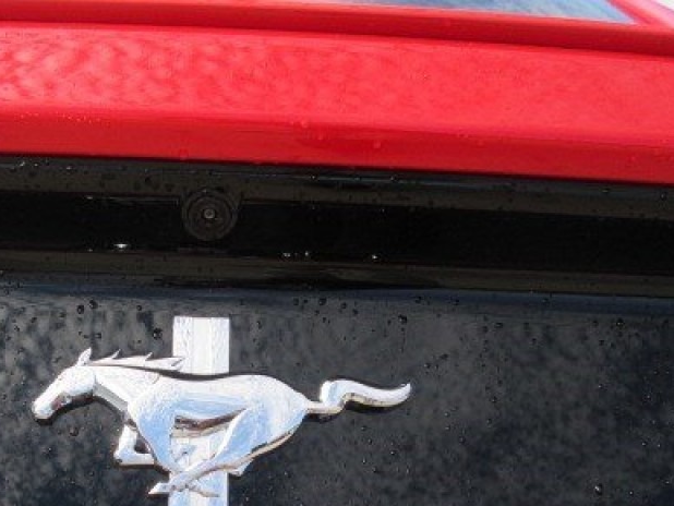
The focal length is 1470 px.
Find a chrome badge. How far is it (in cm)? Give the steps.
Pixel: (196, 421)
Opposite edges: (33, 408), (401, 401)
Span in the image = √((401 − 33)² + (408 − 401)²) = 368 px
Actual span ≈ 15.6 cm
Distance = focal length × actual span ÷ span in the image = 1470 × 15.6 ÷ 368 = 62.3 cm
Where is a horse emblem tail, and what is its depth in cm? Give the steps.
Pixel: (356, 394)
Opposite edges: (312, 402), (411, 390)
Span in the image = √((411 − 312)² + (402 − 390)²) = 100 px
Actual span ≈ 4.3 cm
Distance = focal length × actual span ÷ span in the image = 1470 × 4.3 ÷ 100 = 63.2 cm
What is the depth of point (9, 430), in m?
0.639
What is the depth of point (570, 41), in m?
0.634
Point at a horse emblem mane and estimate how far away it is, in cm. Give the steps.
Pixel: (134, 362)
Opposite edges: (79, 360), (182, 364)
Span in the image = √((182 − 79)² + (364 − 360)²) = 103 px
Actual span ≈ 4.4 cm
Distance = focal length × actual span ÷ span in the image = 1470 × 4.4 ÷ 103 = 62.8 cm
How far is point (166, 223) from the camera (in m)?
0.630
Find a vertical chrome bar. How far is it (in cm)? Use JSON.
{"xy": [190, 505], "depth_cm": 62.3}
